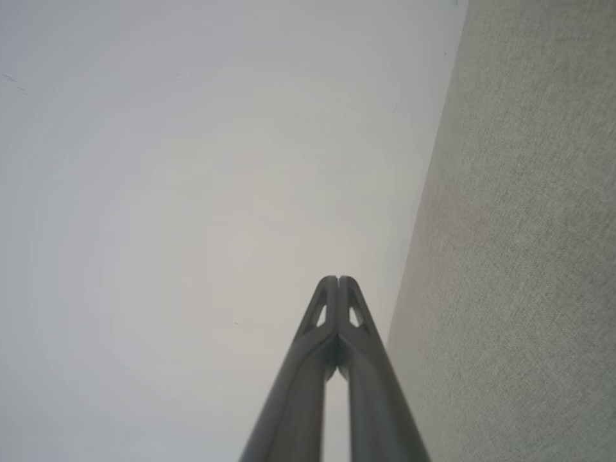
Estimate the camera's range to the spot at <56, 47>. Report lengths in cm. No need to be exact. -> 45
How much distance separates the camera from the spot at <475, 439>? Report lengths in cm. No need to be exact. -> 23
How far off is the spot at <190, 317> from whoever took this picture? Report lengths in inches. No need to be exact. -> 25
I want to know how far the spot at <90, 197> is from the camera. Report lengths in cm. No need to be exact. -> 53
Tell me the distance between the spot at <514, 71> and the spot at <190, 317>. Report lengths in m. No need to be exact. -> 0.64
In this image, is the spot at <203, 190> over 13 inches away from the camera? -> Yes.
